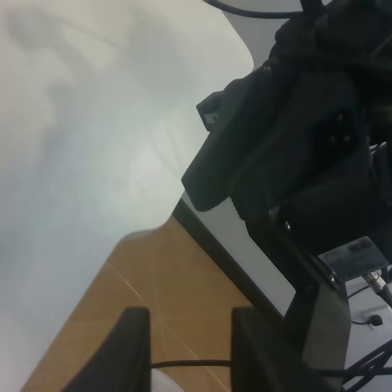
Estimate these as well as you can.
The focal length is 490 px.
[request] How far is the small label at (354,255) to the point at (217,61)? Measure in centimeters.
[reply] 26.2
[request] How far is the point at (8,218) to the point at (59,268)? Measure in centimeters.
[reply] 4.0
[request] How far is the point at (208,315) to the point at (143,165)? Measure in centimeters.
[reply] 128.0
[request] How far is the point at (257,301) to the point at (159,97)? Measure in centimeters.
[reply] 142.3
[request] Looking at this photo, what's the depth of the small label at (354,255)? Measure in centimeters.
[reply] 44.7
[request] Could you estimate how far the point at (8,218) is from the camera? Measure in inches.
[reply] 10.8
